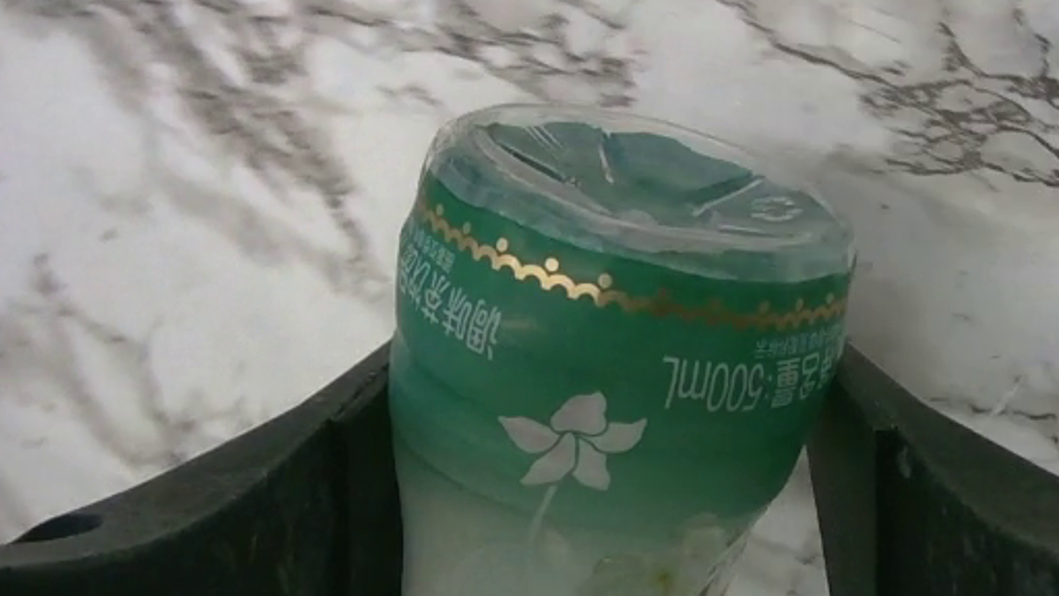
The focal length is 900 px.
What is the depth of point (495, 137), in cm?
12.6
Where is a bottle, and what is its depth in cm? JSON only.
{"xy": [621, 294], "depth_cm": 10.2}
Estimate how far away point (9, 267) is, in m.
0.308
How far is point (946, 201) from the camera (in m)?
0.187
